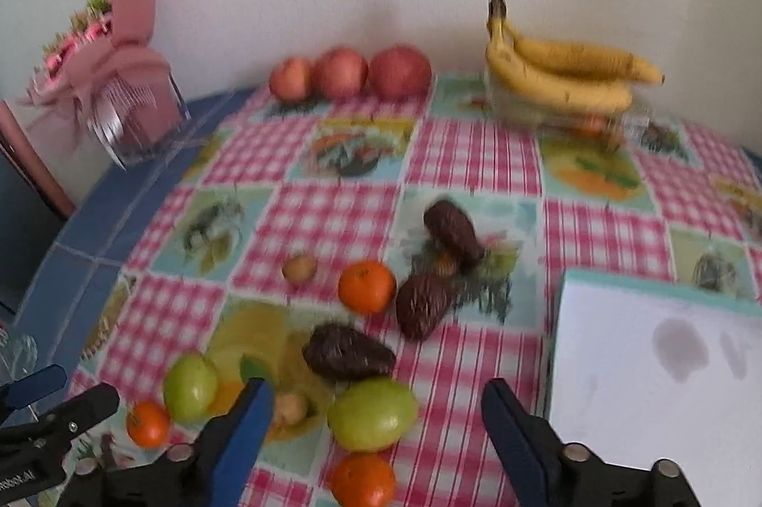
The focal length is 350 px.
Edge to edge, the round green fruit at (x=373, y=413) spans 0.05 m.
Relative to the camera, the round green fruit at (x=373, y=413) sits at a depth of 0.17 m.
